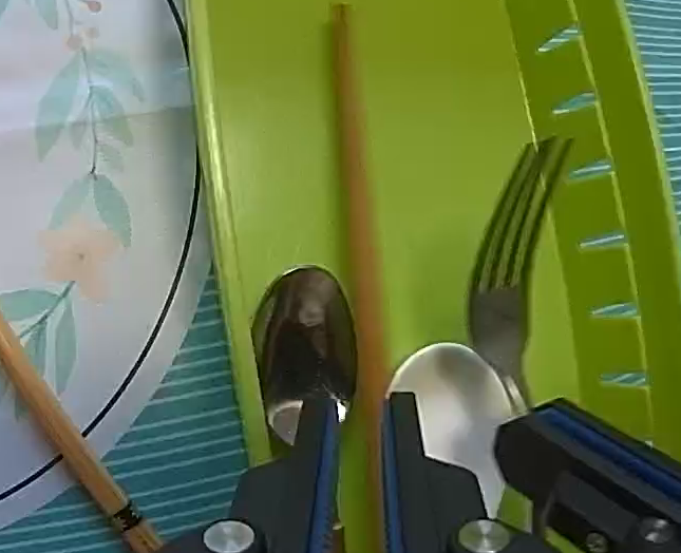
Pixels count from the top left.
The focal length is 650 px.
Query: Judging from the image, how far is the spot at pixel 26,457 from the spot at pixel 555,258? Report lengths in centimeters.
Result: 16.1
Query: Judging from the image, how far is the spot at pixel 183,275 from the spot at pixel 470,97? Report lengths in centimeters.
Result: 10.0
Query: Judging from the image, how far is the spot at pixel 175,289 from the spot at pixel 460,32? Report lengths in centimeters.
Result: 11.6
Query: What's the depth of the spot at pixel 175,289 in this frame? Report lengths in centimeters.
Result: 16.0
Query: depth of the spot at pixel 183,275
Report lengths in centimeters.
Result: 16.1
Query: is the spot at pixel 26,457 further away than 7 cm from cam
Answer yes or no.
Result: yes
